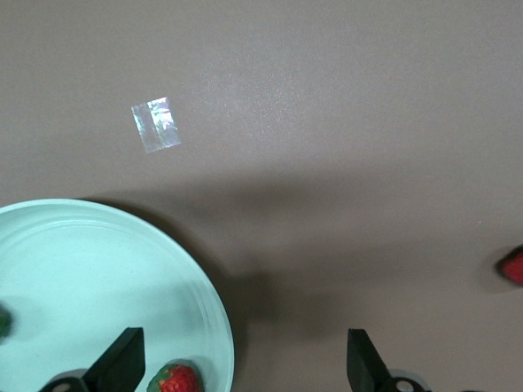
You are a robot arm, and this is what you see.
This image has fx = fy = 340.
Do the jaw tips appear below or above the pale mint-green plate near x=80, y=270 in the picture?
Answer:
below
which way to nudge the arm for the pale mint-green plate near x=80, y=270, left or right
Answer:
left
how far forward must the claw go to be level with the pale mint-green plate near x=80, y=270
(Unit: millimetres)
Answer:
62 mm
